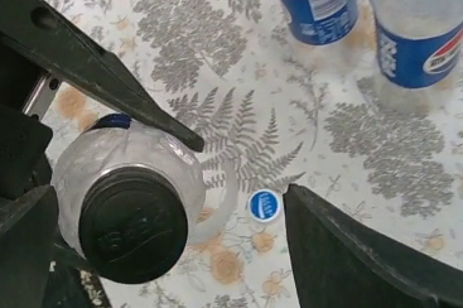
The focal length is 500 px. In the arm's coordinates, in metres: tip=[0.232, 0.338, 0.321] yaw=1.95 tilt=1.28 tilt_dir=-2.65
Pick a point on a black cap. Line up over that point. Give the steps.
Black cap: pixel (134, 227)
Going straight down, the gripper lands at: (171, 196)
Error right in the picture ≈ -0.010 m
Error up in the picture ≈ -0.009 m
Picture right, in the arm's axes = (cos(yaw), sin(yaw)) = (cos(1.95), sin(1.95)) = (-0.370, 0.929)
Picture up, in the arm's axes = (-sin(yaw), cos(yaw)) = (-0.929, -0.370)
Move = error right × picture right + error up × picture up = -0.010 × (-0.370, 0.929) + (-0.009) × (-0.929, -0.370) = (0.012, -0.006) m
Target = tip + move = (0.232, 0.338) + (0.012, -0.006) = (0.244, 0.332) m
Distance to move = √(0.012² + (-0.006)²) = 0.013 m
Lined up already (within 0.02 m)? 0.013 < 0.02, so yes
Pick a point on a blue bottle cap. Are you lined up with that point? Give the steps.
Blue bottle cap: pixel (264, 206)
Going straight down, the gripper lands at: (171, 196)
Error right in the picture ≈ -0.030 m (as if seen from straight overhead; perspective puts the point's pixel right of the landing spot)
Error up in the picture ≈ 0.063 m (as if seen from straight overhead; perspective puts the point's pixel below the landing spot)
Picture right, in the arm's axes = (cos(yaw), sin(yaw)) = (cos(1.95), sin(1.95)) = (-0.370, 0.929)
Picture up, in the arm's axes = (-sin(yaw), cos(yaw)) = (-0.929, -0.370)
Move = error right × picture right + error up × picture up = -0.030 × (-0.370, 0.929) + 0.063 × (-0.929, -0.370) = (-0.047, -0.051) m
Target = tip + move = (0.232, 0.338) + (-0.047, -0.051) = (0.185, 0.287) m
Distance to move = √((-0.047)² + (-0.051)²) = 0.069 m
Lined up (within 0.02 m)? 0.069 ≥ 0.02, so no
